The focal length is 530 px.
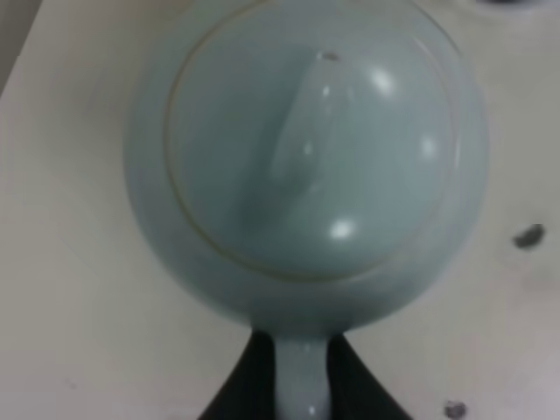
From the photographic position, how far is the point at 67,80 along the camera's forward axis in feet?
0.938

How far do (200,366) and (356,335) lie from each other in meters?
0.083

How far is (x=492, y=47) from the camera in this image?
0.231 metres

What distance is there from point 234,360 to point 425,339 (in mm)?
95

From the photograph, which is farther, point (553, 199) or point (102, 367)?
point (102, 367)

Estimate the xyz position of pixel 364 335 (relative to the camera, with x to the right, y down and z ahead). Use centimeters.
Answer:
(4.1, 6.1, 25.4)

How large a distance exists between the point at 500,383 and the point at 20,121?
0.277 m

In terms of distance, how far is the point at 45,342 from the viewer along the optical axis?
299 mm

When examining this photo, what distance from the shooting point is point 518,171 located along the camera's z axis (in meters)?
0.233

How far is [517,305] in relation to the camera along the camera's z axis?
23.7 centimetres

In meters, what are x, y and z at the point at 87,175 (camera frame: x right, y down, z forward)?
(-0.102, -0.017, 0.286)

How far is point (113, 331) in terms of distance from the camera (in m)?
0.288

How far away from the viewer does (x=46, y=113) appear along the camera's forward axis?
11.43 inches

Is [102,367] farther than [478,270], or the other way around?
[102,367]

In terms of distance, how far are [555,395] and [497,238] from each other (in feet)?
0.239

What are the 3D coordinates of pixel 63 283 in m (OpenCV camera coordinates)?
(-0.118, 0.041, 0.294)

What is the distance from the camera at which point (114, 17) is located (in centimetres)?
27.5

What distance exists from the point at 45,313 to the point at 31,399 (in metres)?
0.051

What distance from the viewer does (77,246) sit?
0.953ft

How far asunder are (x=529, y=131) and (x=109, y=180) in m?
0.205

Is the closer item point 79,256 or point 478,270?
point 478,270
